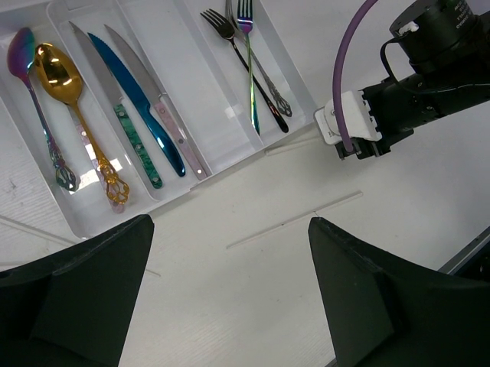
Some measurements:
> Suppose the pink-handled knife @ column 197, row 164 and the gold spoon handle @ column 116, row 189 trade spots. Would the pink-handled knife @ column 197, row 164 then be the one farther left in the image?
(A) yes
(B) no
A
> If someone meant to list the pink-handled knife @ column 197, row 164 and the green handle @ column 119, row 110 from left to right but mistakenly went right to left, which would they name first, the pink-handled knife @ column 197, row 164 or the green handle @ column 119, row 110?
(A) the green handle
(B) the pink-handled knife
B
